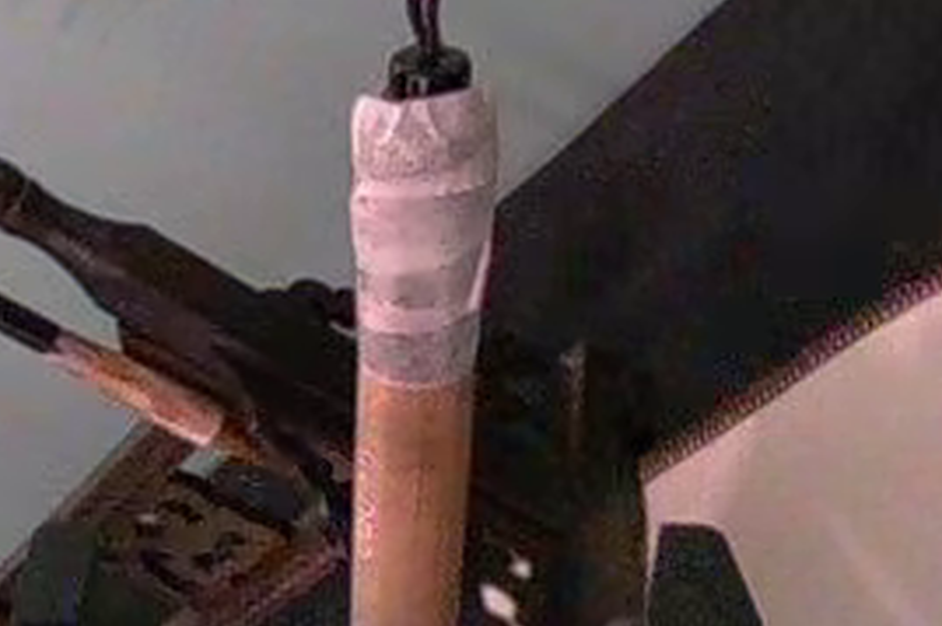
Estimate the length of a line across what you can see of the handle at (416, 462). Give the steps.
Actual size ≈ 1.3 cm
Opposite edges: (355, 461), (470, 464)
Size in pixels = √((470 − 355)² + (464 − 461)²) = 115 px
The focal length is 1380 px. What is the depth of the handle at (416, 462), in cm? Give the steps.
Distance from the camera = focal length × actual size ÷ size in pixels = 1380 × 1.3 ÷ 115 = 15.6 cm
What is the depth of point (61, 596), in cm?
14.9
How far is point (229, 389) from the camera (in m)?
0.28
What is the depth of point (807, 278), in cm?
30.6
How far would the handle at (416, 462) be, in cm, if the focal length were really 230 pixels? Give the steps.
Distance from the camera = focal length × actual size ÷ size in pixels = 230 × 1.3 ÷ 115 = 2.6 cm
